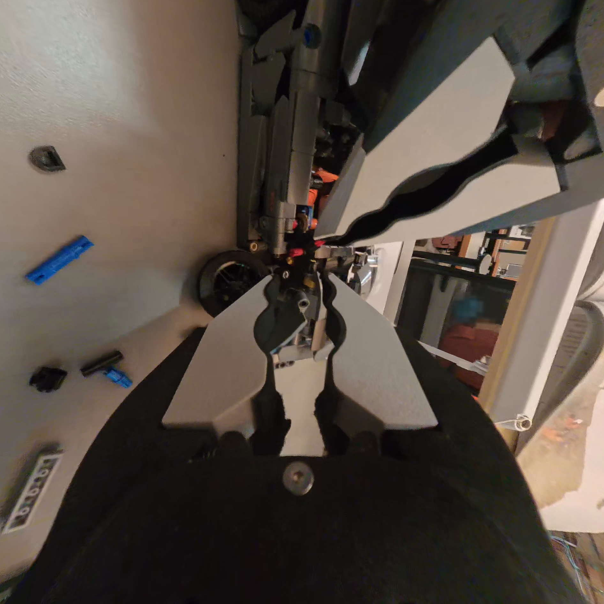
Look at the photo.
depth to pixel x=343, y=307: 0.10 meters
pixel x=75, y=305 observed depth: 0.11 meters
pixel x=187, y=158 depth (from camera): 0.13 meters
